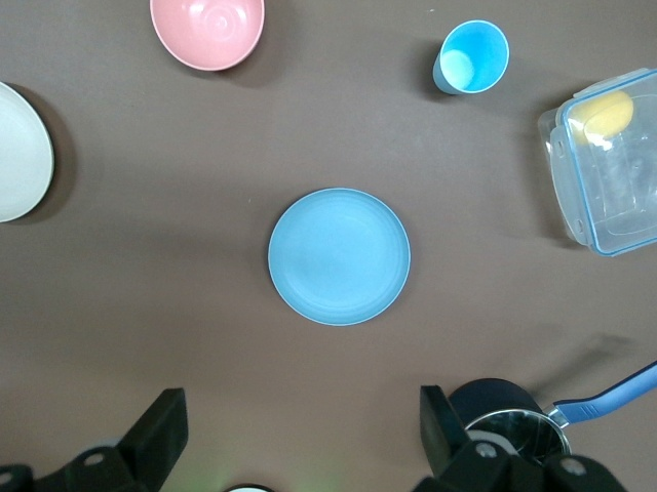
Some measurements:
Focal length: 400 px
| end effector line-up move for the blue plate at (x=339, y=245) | Right by 3 cm, up by 1 cm |
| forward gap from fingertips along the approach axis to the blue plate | 42 cm |
